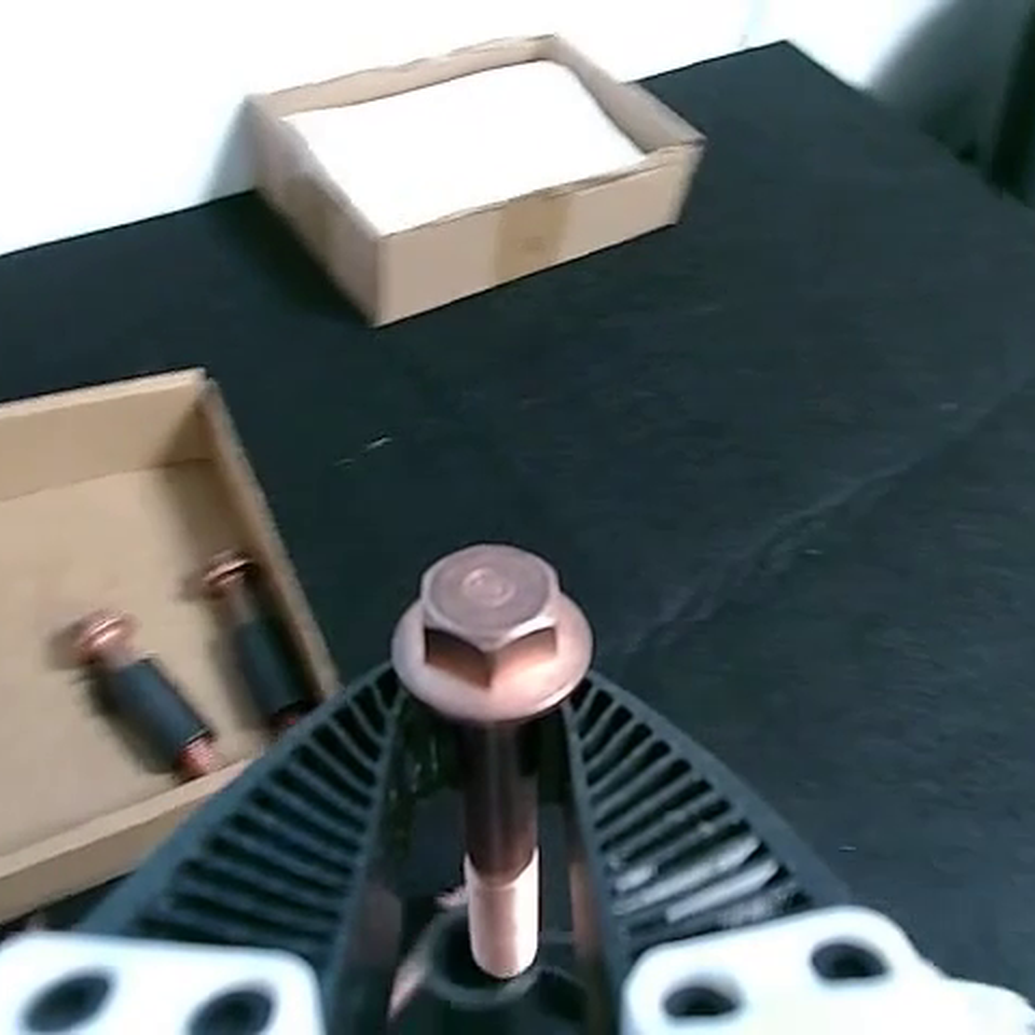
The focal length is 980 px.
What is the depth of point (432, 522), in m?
0.373
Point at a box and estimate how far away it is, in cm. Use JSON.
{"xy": [399, 274], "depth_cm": 40.6}
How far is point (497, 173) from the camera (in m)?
0.438
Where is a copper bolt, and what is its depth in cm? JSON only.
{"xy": [494, 645], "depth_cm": 10.5}
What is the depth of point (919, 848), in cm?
33.9
